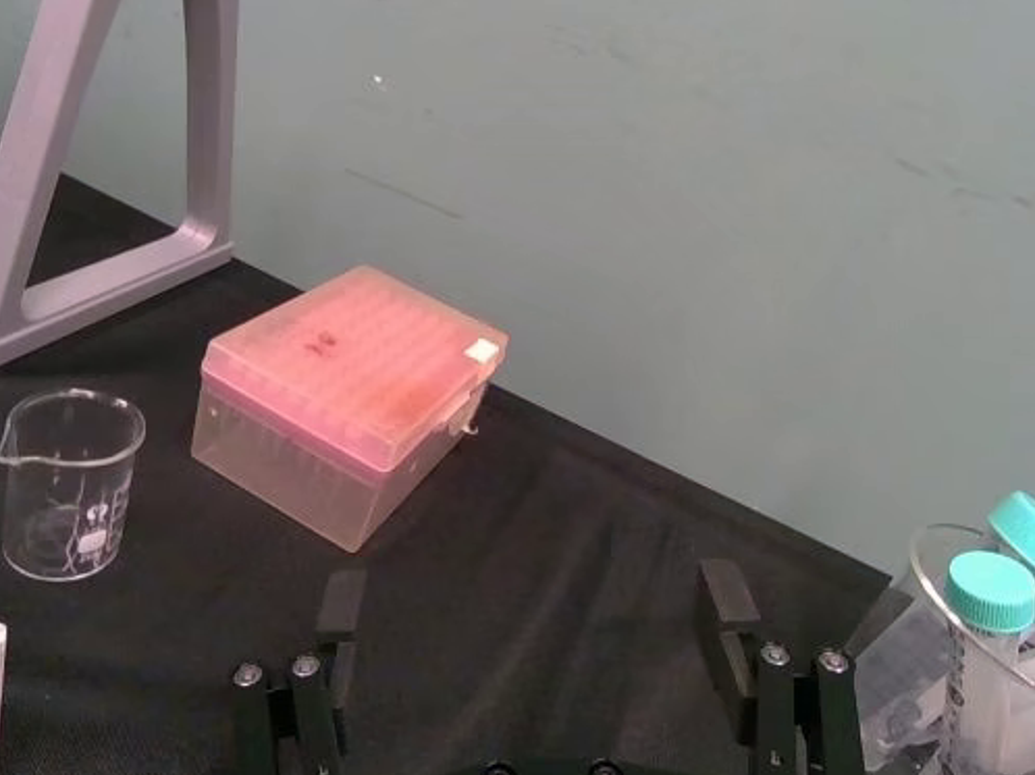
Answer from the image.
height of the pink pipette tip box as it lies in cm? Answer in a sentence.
I'd say 5.3 cm.
